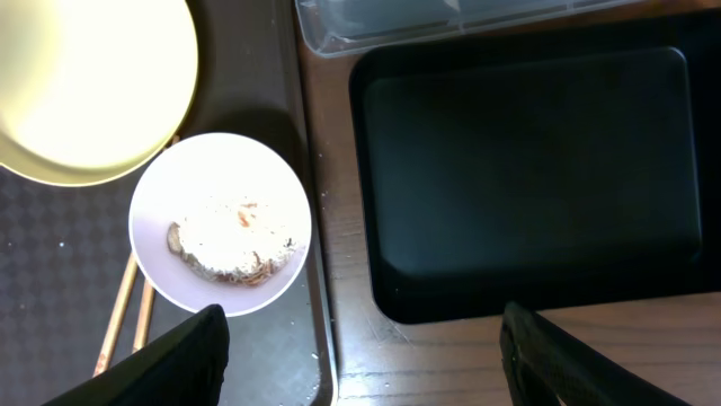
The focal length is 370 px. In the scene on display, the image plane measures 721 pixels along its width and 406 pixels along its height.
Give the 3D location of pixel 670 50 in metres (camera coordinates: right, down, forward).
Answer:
(0.239, -0.115, 0.276)

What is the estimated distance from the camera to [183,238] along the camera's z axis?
10.63 inches

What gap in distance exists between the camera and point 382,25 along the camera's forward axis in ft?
0.901

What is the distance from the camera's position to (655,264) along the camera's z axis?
11.14 inches

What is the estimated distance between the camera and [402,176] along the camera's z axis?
0.929 ft

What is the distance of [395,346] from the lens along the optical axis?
290mm

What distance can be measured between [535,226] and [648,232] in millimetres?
89

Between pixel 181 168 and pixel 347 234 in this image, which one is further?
pixel 347 234

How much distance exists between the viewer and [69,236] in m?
0.286

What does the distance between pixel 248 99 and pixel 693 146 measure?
346 millimetres

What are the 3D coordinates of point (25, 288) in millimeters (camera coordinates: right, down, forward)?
(-263, 69, 287)

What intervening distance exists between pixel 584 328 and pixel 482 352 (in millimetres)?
83

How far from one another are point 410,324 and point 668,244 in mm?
215

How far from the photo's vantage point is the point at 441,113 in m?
0.281

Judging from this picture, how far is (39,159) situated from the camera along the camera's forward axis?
0.279m

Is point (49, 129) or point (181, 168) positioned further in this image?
point (49, 129)

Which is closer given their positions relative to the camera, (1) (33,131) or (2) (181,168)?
(2) (181,168)

